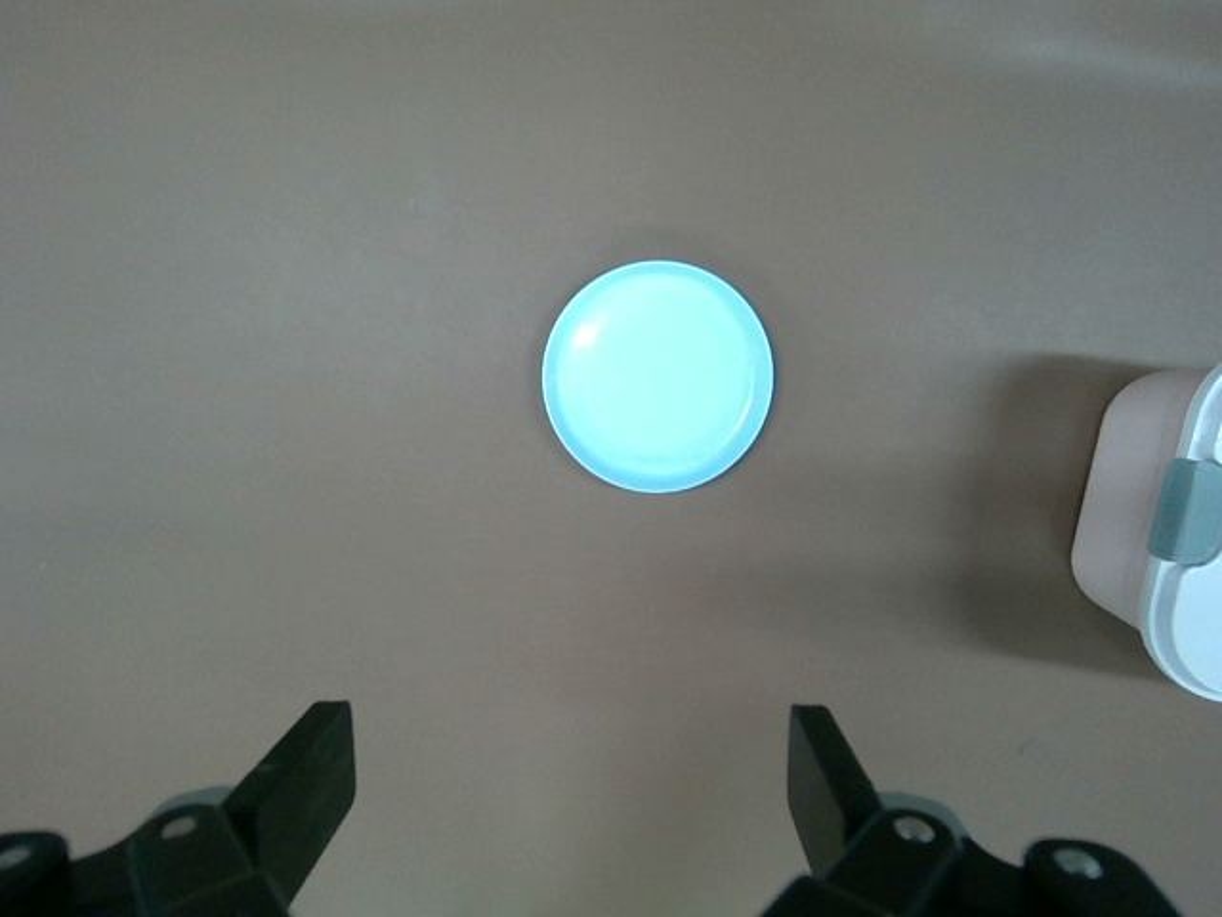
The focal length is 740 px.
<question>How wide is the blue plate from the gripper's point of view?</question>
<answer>About 187 millimetres</answer>
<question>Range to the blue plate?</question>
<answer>About 608 millimetres</answer>
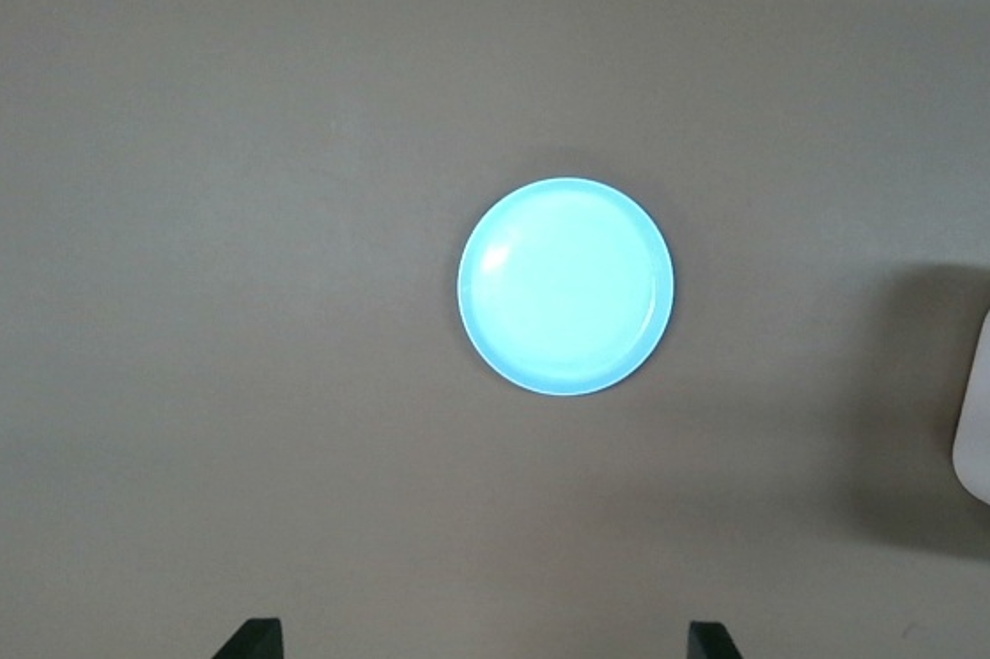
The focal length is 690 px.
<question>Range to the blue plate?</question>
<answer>About 603 millimetres</answer>
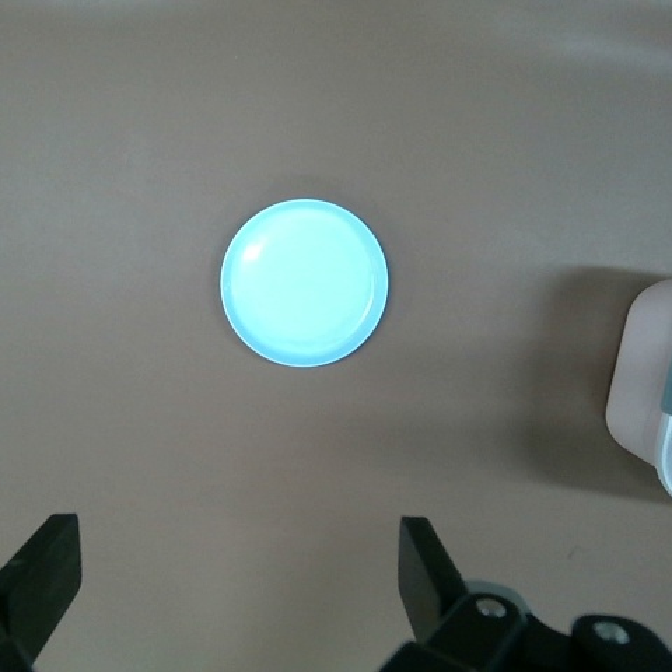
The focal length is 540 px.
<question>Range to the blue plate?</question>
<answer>About 615 millimetres</answer>
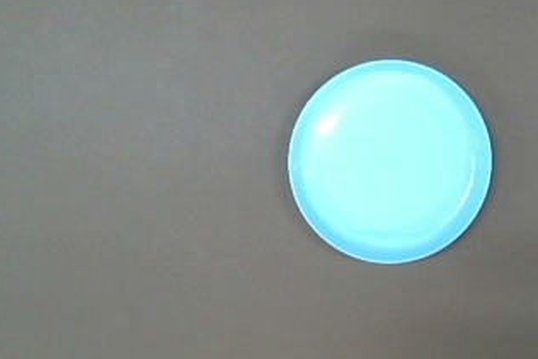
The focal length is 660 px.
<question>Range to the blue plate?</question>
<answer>About 616 millimetres</answer>
